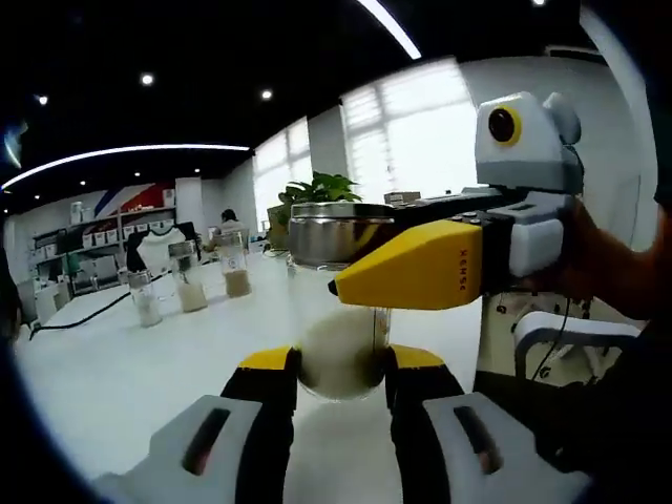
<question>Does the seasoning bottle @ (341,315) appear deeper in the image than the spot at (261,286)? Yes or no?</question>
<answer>no</answer>
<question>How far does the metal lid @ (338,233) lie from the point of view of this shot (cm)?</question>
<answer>7.7cm</answer>
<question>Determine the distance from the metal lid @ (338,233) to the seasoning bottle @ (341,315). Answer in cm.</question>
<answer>3.2cm</answer>
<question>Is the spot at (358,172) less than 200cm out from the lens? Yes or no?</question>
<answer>no</answer>
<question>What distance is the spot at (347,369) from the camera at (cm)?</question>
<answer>8.4cm</answer>
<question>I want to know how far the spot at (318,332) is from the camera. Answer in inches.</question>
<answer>3.3in</answer>
